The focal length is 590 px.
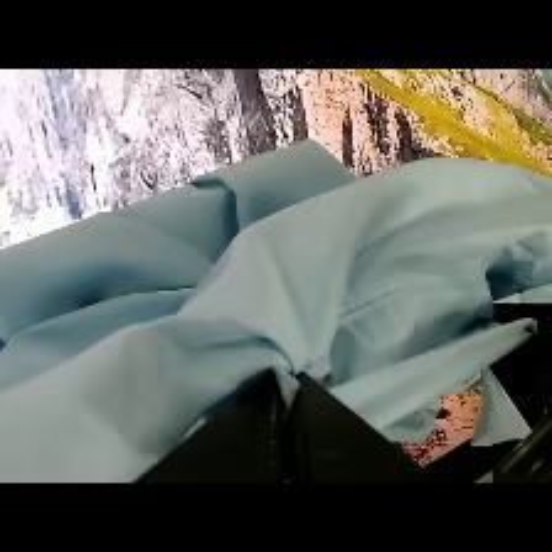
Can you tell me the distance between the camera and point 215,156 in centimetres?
36.7

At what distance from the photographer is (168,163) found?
35.4 centimetres

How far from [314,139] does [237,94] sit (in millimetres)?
56

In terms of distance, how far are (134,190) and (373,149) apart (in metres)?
0.181

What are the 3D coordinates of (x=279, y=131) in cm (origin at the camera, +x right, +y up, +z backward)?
(1.2, 10.0, -38.8)

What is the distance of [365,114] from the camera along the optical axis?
42.3 centimetres

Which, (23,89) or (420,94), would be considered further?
(420,94)

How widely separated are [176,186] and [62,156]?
0.068 m

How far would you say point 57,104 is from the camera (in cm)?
32.7

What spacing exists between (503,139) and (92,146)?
335 millimetres

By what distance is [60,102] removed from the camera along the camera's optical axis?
32.7 centimetres

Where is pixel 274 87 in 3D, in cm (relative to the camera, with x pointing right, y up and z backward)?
(0.9, 12.8, -38.5)

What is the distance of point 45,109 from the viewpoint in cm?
32.5

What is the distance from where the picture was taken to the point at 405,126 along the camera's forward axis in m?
0.441

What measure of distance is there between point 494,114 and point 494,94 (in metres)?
0.016

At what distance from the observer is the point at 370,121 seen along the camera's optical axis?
42.5 centimetres

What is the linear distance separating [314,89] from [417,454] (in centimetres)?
27.2

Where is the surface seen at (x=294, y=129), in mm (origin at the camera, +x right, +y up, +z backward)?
(22, 103, -394)

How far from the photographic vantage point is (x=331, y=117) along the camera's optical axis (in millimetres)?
408
